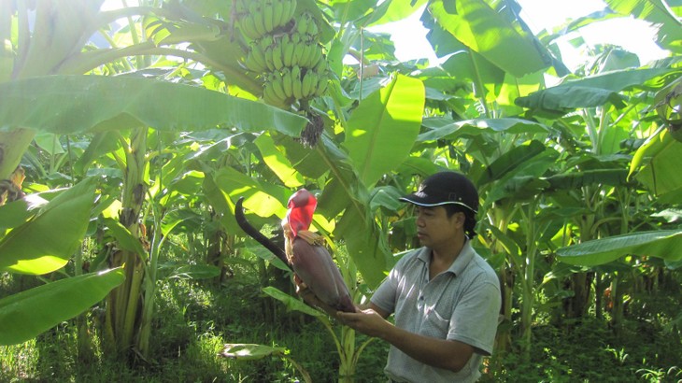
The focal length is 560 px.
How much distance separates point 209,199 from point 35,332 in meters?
1.30

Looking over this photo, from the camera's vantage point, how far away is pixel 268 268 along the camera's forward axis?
5.34 metres

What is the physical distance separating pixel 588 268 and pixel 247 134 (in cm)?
273

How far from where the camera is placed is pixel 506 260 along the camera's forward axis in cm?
425

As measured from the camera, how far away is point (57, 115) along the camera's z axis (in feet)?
5.37

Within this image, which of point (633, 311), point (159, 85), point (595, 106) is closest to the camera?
point (159, 85)

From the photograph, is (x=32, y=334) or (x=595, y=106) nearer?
(x=32, y=334)

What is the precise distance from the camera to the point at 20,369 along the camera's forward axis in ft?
12.7

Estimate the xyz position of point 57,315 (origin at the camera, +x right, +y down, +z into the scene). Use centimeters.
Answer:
(-111, 48, 221)

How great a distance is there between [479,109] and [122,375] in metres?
5.13

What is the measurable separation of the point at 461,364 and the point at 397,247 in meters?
2.72

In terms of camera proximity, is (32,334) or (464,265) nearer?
(464,265)

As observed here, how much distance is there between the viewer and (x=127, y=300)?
3959mm

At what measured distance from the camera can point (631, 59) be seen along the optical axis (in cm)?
471

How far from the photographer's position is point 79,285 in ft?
7.21

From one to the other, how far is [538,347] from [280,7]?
10.8 ft

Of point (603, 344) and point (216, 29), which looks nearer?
point (216, 29)

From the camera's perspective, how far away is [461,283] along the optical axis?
179 cm

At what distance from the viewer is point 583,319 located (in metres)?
4.56

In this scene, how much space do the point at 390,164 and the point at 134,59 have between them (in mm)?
2364

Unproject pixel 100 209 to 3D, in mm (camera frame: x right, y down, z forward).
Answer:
(-1351, 102, 3168)

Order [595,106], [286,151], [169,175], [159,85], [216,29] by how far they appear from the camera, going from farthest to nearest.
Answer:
[169,175] > [595,106] > [286,151] > [216,29] > [159,85]

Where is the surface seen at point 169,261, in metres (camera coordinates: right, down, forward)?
(-2.17, 0.88, 7.13)
